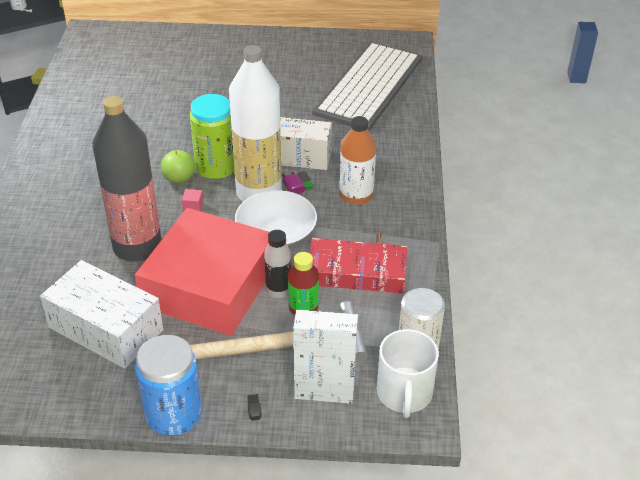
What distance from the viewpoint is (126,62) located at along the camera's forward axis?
2.140 metres

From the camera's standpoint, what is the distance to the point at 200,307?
153.4 centimetres

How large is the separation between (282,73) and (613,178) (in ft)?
4.209

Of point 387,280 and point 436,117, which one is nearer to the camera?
point 387,280

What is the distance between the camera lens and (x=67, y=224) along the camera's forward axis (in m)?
1.746

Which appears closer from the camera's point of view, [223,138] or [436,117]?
[223,138]

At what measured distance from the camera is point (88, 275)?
5.064ft

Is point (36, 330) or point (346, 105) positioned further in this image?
point (346, 105)

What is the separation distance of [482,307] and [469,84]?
3.434 feet

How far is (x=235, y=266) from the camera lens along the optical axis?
1.561 m

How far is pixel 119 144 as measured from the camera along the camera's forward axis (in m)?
1.513

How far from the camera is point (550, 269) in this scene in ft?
8.617

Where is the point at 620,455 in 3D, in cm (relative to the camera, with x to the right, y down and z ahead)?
(69.2, 49.6, 218.8)

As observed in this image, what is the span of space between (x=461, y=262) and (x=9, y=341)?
142.5cm

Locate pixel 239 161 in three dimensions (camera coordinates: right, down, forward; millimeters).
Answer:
(-147, -143, 1733)

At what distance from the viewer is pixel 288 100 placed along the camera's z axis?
2038 mm

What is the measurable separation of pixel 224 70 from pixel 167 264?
69.7 centimetres
